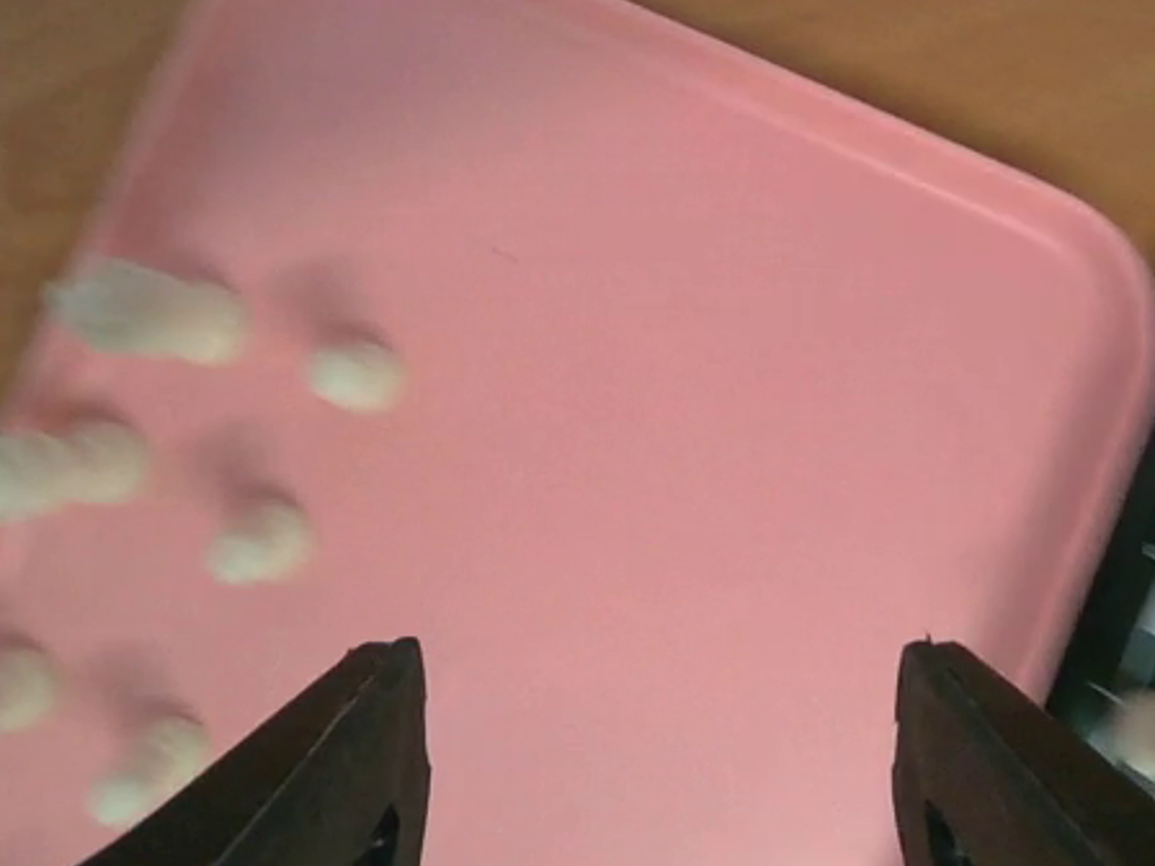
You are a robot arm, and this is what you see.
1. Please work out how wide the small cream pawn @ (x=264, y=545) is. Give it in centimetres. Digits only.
2.2
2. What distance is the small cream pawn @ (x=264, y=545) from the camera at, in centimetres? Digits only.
21.9
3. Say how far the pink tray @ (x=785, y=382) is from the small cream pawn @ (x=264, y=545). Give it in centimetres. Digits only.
12.0
